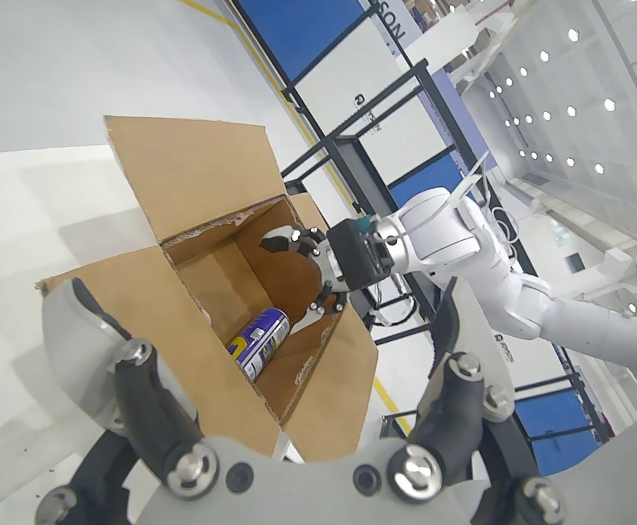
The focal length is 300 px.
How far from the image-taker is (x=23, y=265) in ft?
1.001

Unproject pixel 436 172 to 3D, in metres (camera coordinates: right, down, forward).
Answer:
(1.134, -0.868, 2.910)

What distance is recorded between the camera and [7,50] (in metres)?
0.985

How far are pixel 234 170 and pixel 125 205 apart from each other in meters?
0.192

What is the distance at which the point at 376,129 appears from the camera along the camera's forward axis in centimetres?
295.9

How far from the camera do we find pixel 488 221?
15.89 inches

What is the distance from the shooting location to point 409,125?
2851mm

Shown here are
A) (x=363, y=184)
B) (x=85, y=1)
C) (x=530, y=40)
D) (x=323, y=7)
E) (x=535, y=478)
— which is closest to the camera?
(x=535, y=478)

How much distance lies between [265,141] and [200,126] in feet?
0.519

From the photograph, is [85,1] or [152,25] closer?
[85,1]

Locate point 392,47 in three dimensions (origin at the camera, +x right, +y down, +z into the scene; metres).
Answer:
(0.665, -1.914, 2.649)

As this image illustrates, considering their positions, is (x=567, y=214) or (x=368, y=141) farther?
(x=567, y=214)

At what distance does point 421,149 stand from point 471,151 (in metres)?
2.226

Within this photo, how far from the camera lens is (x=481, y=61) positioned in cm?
459.7

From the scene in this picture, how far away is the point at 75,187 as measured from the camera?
1.285 feet

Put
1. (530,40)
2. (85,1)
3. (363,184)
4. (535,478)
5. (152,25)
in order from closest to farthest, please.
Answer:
(535,478)
(363,184)
(85,1)
(152,25)
(530,40)

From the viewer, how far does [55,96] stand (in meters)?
1.090

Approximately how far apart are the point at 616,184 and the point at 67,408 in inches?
264.56

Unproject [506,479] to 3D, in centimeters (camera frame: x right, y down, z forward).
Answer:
(4.7, 5.4, 7.2)

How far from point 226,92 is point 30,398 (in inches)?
96.01

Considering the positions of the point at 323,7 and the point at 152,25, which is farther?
the point at 323,7

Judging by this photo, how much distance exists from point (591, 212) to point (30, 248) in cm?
675.7

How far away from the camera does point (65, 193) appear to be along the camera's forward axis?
37.6 cm
